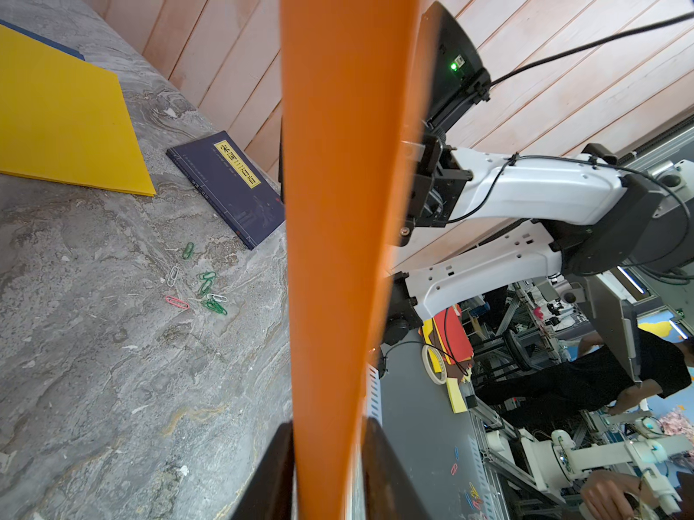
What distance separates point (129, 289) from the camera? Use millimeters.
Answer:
~286 millimeters
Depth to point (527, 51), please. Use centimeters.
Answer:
~54.6 centimeters
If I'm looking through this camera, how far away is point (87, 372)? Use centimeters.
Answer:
~22.9 centimeters
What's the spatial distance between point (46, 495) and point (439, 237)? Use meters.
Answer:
~0.752 meters
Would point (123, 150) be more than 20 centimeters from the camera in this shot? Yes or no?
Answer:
yes
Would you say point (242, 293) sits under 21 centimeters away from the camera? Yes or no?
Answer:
no
